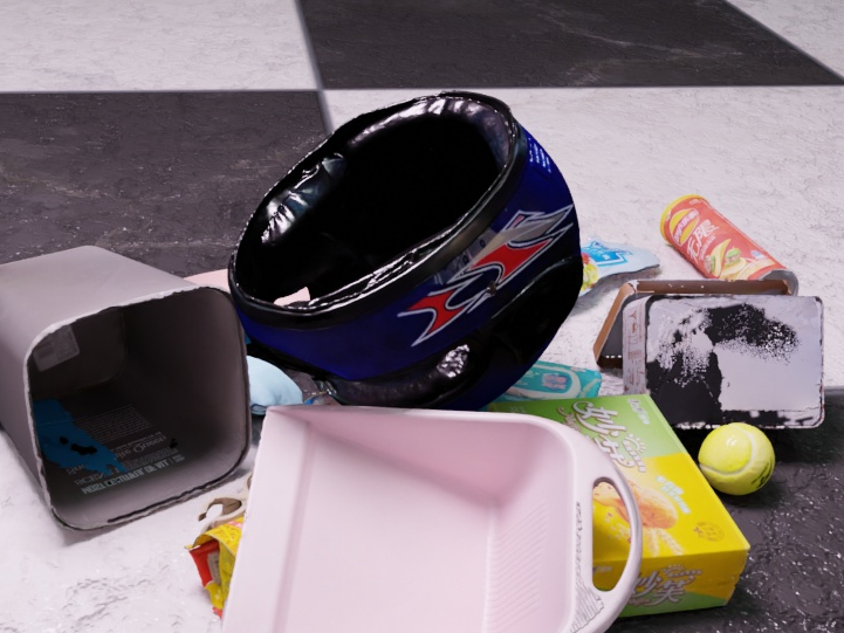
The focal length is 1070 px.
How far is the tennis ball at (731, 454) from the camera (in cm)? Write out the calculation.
Edge pixels: (697, 459), (775, 459)
True size across the view ≈ 7.2 cm
Apparent size = 775 − 697 = 78 px
Depth = focal length × true size / apparent size = 1070 × 7.2 / 78 = 98.8 cm
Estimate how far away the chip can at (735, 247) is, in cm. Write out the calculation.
Edge pixels: (678, 198), (793, 294)
True size across the view ≈ 18.5 cm
Apparent size = √((793 − 678)² + (294 − 198)²) = 150 px
Depth = focal length × true size / apparent size = 1070 × 18.5 / 150 = 132.0 cm
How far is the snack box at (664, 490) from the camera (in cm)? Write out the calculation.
Edge pixels: (489, 408), (729, 598)
True size across the view ≈ 26.0 cm
Apparent size = √((729 − 489)² + (598 − 408)²) = 306 px
Depth = focal length × true size / apparent size = 1070 × 26.0 / 306 = 90.9 cm
